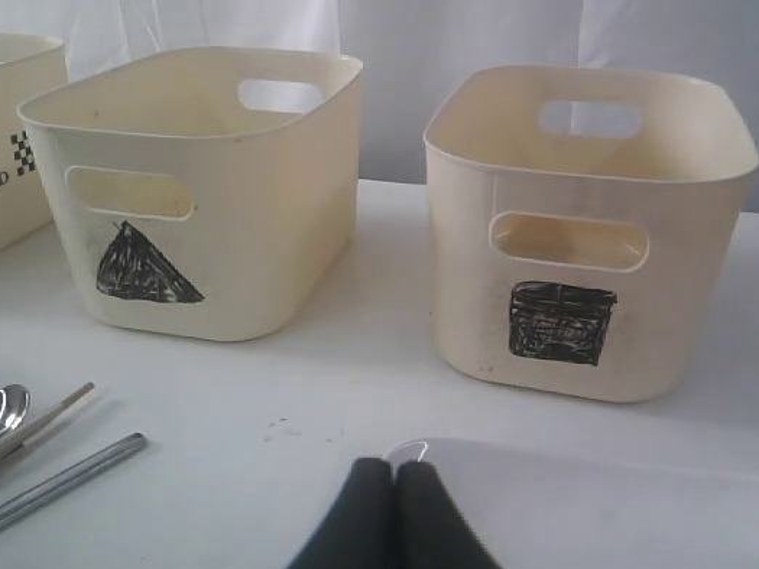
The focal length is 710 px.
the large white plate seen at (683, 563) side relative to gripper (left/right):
Right.
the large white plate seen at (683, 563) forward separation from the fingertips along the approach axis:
16.9 centimeters.
